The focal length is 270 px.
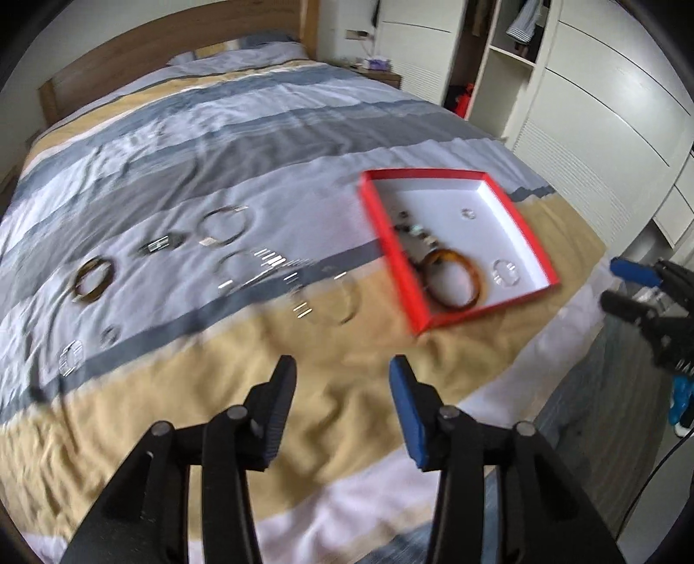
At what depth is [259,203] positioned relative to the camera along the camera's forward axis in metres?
0.317

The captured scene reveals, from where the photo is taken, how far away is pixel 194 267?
0.839 feet

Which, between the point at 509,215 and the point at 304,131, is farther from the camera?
the point at 304,131

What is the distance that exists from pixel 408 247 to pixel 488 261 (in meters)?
0.108

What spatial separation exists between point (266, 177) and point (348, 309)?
23.6 cm

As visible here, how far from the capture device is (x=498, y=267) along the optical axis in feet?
0.966

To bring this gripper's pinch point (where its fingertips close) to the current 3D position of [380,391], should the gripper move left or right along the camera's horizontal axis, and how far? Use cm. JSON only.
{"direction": "right", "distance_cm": 3.0}

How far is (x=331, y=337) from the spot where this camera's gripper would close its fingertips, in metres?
0.100

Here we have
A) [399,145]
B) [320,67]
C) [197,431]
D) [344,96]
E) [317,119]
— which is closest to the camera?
[197,431]

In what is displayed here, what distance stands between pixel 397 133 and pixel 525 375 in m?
0.475

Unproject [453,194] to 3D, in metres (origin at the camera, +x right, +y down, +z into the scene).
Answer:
(0.165, -0.146, 0.358)

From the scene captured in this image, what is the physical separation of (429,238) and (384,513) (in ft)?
0.927

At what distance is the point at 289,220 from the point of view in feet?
0.992

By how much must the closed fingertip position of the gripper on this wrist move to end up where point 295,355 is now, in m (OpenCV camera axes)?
(-0.040, 0.018, 0.084)

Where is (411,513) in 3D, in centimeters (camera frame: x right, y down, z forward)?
(5.1, 16.6, 14.4)

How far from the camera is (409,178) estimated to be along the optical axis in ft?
1.079

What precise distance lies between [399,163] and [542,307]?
0.299 m

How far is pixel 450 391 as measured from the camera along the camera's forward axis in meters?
0.209

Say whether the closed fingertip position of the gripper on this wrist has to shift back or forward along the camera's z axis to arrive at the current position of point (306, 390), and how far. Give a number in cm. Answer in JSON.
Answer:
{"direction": "forward", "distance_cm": 6.3}

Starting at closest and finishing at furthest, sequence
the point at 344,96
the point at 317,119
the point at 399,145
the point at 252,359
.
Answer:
1. the point at 252,359
2. the point at 399,145
3. the point at 317,119
4. the point at 344,96

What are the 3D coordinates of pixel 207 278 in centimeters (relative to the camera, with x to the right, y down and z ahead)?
(-14.0, -1.4, 25.0)

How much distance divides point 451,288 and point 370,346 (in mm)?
114

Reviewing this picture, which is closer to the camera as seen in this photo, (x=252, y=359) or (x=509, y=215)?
(x=252, y=359)

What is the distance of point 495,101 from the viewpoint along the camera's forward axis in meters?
1.114

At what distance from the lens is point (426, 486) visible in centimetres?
15.4

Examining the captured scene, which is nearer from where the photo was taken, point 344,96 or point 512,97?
point 344,96

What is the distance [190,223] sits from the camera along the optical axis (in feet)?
0.959
